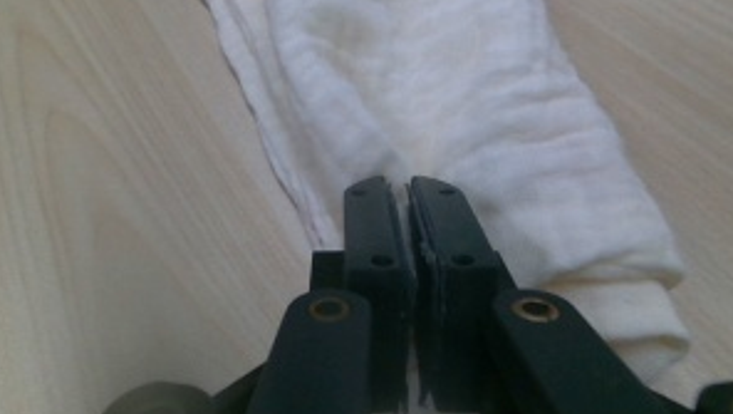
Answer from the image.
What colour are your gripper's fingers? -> Black
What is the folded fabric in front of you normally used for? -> Wiping or drying things
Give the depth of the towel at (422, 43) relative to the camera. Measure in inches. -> ~5.1 inches
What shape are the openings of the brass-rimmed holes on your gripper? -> They are round.
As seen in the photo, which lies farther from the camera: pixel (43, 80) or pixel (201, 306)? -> pixel (43, 80)
